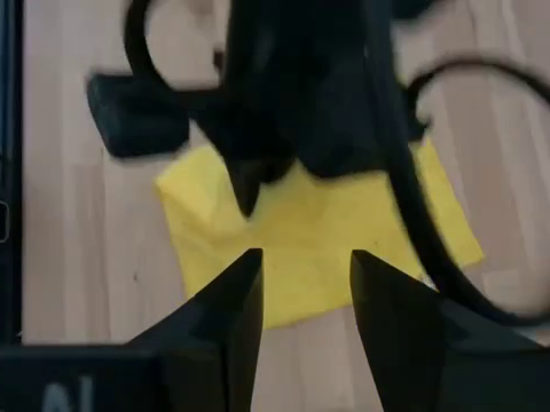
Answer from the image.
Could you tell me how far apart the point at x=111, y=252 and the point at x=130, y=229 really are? 30mm
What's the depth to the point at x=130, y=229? 392mm
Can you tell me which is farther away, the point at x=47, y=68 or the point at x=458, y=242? the point at x=47, y=68
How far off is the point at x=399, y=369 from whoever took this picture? 75mm
